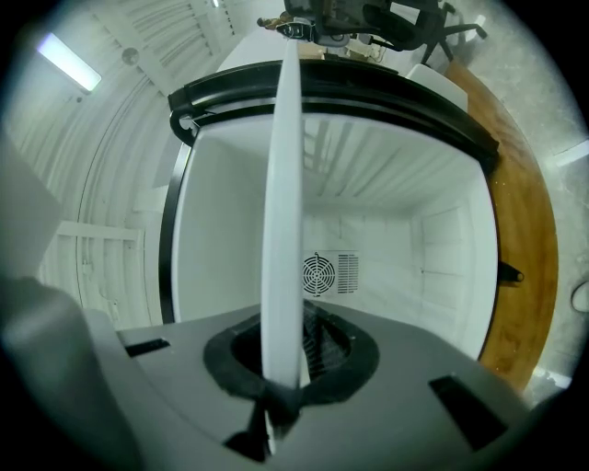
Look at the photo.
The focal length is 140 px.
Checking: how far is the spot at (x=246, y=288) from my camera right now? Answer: 24.2 cm
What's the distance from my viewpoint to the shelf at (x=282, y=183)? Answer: 6.7 cm
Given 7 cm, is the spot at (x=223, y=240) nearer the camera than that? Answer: no
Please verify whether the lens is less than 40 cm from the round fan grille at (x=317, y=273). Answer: yes
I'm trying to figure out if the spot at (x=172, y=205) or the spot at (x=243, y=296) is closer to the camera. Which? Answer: the spot at (x=172, y=205)
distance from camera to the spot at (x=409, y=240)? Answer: 29.9 cm
